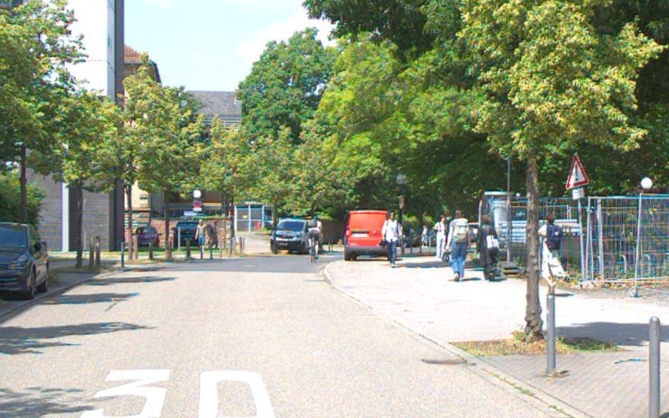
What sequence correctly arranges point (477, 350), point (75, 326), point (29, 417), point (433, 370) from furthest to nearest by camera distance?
point (75, 326) → point (477, 350) → point (433, 370) → point (29, 417)

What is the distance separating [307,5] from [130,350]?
22.4m

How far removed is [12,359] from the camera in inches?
580

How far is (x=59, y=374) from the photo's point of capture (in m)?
12.9

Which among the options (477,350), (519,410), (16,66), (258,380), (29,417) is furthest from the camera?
(16,66)

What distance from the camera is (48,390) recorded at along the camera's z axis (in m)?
11.7

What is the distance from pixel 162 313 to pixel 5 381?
8491mm

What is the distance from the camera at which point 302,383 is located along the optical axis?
39.8 ft

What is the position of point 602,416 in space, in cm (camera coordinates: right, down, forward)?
(220, 163, 1033)

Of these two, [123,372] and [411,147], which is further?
[411,147]

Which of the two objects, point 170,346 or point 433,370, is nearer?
point 433,370

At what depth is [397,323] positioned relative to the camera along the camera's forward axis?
1990cm

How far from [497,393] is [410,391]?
82cm

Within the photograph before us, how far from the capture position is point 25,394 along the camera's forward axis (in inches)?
448

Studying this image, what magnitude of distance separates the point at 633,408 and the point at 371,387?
2.52 metres

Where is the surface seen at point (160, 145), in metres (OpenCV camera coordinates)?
(-6.30, -2.21, 46.12)

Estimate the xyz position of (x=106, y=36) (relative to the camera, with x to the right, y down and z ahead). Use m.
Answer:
(-11.56, -8.33, 64.46)

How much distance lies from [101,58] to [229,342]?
50.0 meters

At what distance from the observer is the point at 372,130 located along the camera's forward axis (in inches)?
2232

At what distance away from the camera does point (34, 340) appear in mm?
17035

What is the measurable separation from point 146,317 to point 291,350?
5.29m

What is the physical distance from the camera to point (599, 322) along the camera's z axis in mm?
19002

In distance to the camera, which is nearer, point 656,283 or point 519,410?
point 519,410
